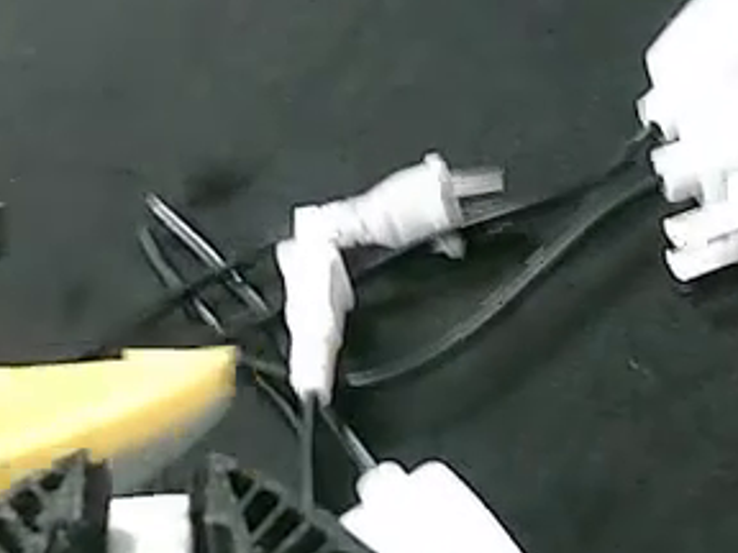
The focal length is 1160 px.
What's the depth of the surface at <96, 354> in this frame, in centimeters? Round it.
Estimated at 33 cm.
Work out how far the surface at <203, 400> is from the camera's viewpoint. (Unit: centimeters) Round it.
About 17 cm.
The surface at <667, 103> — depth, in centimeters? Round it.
About 30 cm.
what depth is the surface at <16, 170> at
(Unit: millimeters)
It's 393 mm away.
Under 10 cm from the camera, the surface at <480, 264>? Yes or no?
No
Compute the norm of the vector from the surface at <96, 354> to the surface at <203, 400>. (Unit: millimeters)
approx 167 mm
